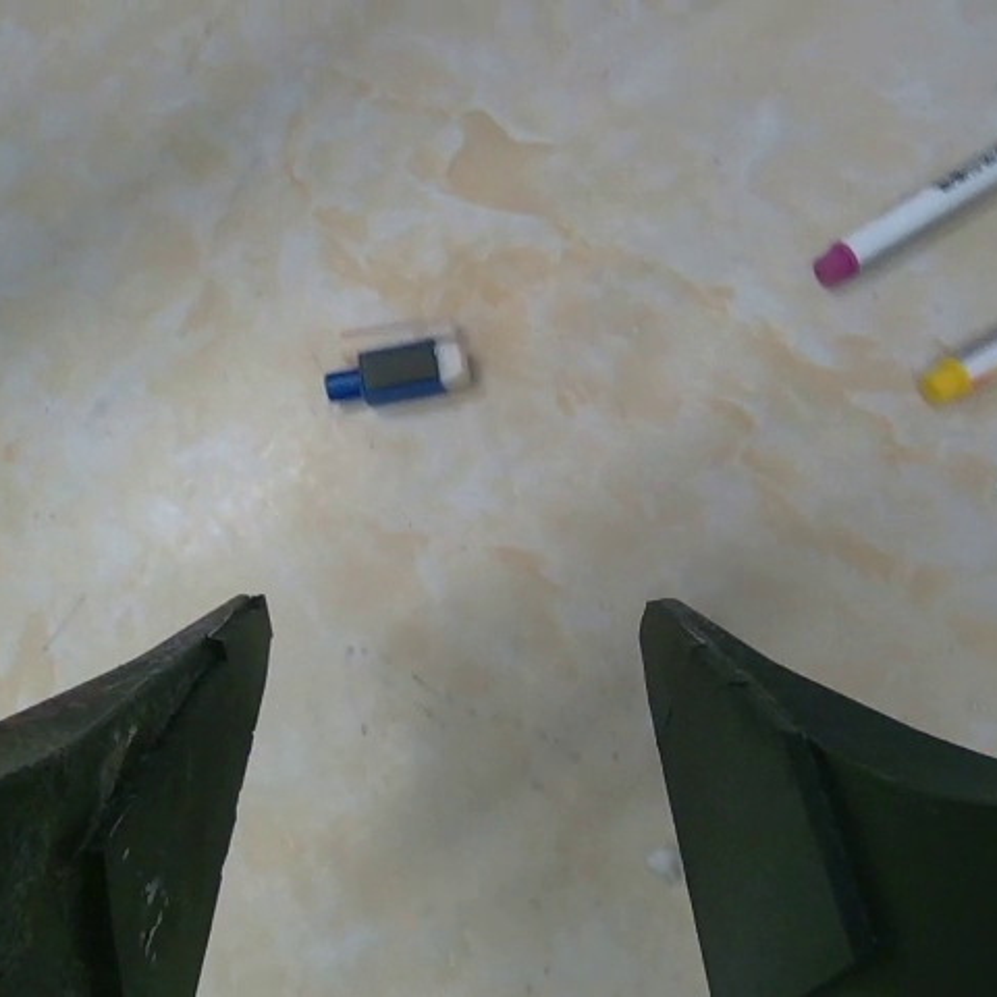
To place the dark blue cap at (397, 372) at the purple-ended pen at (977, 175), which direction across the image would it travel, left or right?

right

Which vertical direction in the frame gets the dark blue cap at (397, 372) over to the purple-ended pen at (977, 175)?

up

